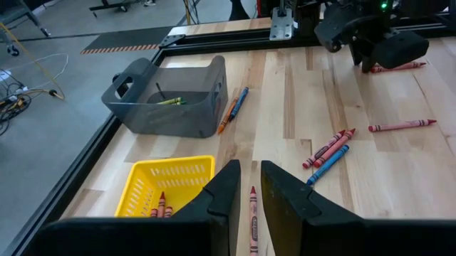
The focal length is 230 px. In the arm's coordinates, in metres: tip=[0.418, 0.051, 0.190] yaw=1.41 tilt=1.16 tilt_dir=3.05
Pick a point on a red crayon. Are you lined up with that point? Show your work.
Red crayon: at (252, 220)
Going straight down, the gripper lands: below the image
Error right in the image ≈ -0.016 m
Error up in the image ≈ 0.061 m
Image right, in the arm's axes = (cos(yaw), sin(yaw)) = (cos(1.41), sin(1.41)) = (0.160, 0.987)
Image up, in the arm's axes = (-sin(yaw), cos(yaw)) = (-0.987, 0.160)
Move = error right × image right + error up × image up = -0.016 × (0.160, 0.987) + 0.061 × (-0.987, 0.160) = (-0.063, -0.006) m
New position = tip + move = (0.418, 0.051) + (-0.063, -0.006) = (0.355, 0.045) m
Distance to move = √((-0.063)² + (-0.006)²) = 0.063 m
Lined up (within 0.02 m)? 0.063 ≥ 0.02, so no
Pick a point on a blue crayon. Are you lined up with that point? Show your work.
Blue crayon: at (241, 97)
Going straight down, the gripper lands: below the image
Error right in the image ≈ -0.018 m
Error up in the image ≈ 0.296 m
Image right, in the arm's axes = (cos(yaw), sin(yaw)) = (cos(1.41), sin(1.41)) = (0.160, 0.987)
Image up, in the arm's axes = (-sin(yaw), cos(yaw)) = (-0.987, 0.160)
Move = error right × image right + error up × image up = -0.018 × (0.160, 0.987) + 0.296 × (-0.987, 0.160) = (-0.295, 0.030) m
New position = tip + move = (0.418, 0.051) + (-0.295, 0.030) = (0.123, 0.081) m
Distance to move = √((-0.295)² + 0.030²) = 0.297 m
Lined up (within 0.02 m)? 0.297 ≥ 0.02, so no
